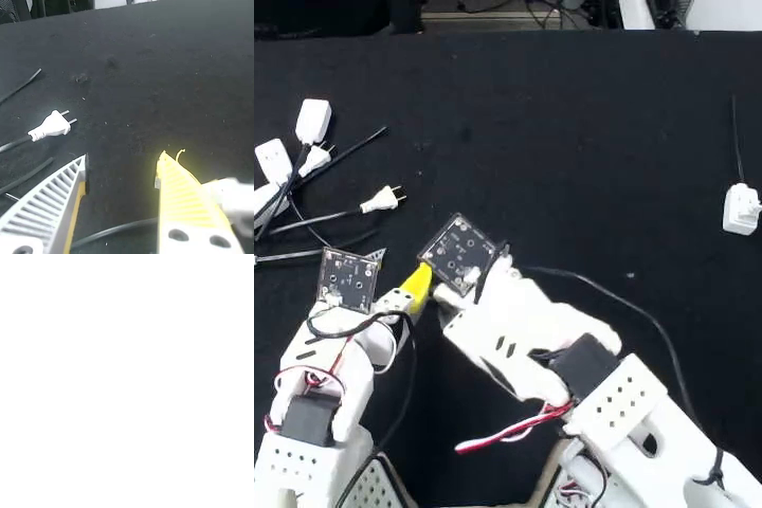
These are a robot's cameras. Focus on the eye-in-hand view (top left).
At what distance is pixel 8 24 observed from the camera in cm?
38.2

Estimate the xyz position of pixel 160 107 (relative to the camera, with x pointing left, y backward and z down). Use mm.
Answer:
(-38, -274, -22)

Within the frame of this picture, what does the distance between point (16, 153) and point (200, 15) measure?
369 mm

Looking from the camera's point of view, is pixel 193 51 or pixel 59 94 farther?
pixel 193 51

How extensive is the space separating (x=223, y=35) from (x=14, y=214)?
0.386 metres

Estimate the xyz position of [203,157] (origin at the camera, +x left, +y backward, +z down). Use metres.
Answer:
(-0.071, -0.234, 0.028)

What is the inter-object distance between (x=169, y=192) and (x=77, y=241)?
0.115m

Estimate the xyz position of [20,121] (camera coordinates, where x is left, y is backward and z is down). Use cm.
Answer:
(11.4, -25.1, -0.6)

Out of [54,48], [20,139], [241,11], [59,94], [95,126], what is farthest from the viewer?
[241,11]

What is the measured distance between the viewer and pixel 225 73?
1.046 ft

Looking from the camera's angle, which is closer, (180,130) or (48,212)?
(48,212)

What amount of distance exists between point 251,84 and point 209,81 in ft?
0.168

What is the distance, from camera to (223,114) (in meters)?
0.271

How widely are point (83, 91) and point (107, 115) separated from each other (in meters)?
0.048

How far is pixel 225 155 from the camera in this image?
9.27 inches

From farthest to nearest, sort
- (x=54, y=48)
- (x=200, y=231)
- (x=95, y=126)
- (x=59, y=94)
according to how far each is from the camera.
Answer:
(x=54, y=48)
(x=59, y=94)
(x=95, y=126)
(x=200, y=231)

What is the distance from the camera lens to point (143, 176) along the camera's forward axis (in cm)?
21.7

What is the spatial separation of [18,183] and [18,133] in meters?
0.061

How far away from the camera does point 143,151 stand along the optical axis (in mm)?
234

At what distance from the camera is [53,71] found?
1.009 feet

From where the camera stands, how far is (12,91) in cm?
27.6

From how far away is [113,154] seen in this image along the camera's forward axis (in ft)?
0.754

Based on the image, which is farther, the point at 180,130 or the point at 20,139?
the point at 180,130
